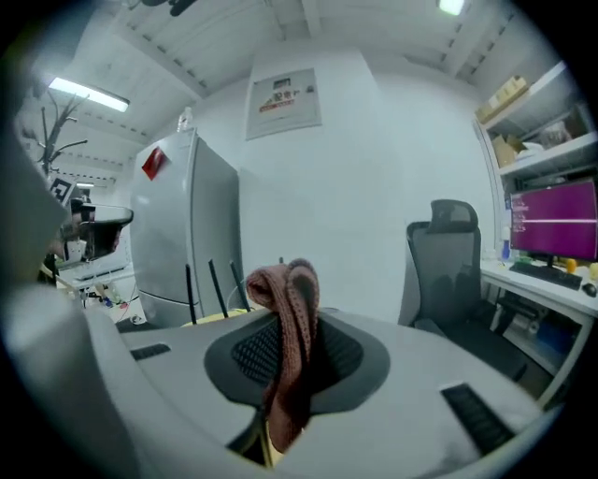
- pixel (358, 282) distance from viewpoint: 0.653 meters
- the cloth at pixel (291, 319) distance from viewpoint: 0.083 meters
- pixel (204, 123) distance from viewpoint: 1.079 meters
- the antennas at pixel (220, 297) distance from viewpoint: 0.320 meters
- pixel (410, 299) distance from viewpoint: 0.594 meters
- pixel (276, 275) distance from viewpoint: 0.091 meters
